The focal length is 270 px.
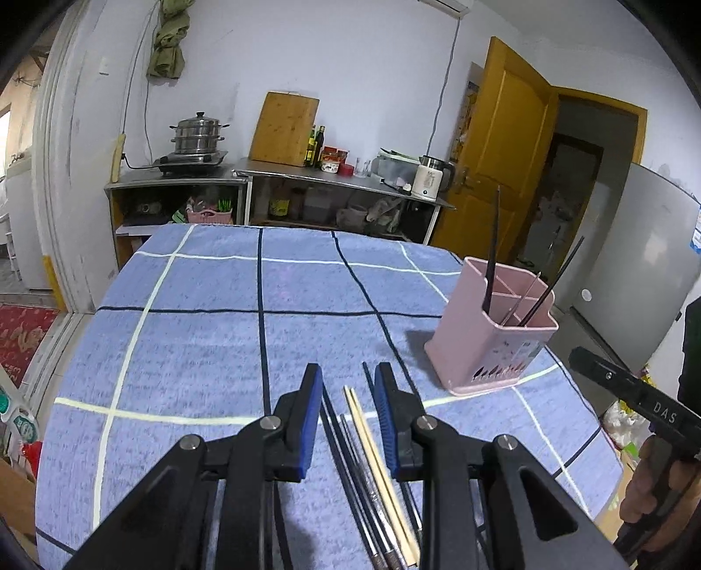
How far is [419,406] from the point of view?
88mm

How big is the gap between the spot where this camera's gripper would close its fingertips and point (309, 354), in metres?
0.185

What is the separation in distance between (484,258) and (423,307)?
171.4 centimetres

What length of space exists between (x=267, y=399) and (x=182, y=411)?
0.289ft

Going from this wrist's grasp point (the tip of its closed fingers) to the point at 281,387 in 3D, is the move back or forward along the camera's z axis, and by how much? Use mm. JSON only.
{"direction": "forward", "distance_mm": 130}

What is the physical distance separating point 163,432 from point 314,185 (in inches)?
60.26

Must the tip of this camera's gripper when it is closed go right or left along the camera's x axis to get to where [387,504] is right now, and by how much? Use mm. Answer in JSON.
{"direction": "right", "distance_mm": 34}

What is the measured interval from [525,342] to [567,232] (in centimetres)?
419.5

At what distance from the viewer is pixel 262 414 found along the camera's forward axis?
23.0 centimetres

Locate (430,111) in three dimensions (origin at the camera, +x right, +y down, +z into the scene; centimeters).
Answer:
(56.4, -128.3, 143.1)

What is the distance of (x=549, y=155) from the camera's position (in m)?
2.342

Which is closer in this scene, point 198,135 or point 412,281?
point 412,281

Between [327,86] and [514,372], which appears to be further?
[327,86]

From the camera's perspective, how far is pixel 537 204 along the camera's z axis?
2.724m

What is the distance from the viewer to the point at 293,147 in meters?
1.349

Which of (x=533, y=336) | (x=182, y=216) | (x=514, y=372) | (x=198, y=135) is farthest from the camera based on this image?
(x=182, y=216)

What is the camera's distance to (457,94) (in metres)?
1.369

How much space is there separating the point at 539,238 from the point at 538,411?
3865 mm

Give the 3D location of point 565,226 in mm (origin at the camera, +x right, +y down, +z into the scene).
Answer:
(3272, -1124, 2927)

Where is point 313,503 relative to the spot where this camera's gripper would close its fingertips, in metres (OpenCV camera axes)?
(-0.026, 0.127, 0.041)

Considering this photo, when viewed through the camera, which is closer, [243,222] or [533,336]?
[533,336]

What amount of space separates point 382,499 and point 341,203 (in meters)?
1.634

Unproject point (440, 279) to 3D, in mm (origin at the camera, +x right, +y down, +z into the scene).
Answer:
(202, -46, 559)

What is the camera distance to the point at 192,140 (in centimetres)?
96.1

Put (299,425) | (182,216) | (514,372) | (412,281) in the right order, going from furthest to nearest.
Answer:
1. (182,216)
2. (412,281)
3. (514,372)
4. (299,425)

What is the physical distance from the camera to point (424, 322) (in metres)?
0.412

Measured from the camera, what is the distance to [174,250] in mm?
421
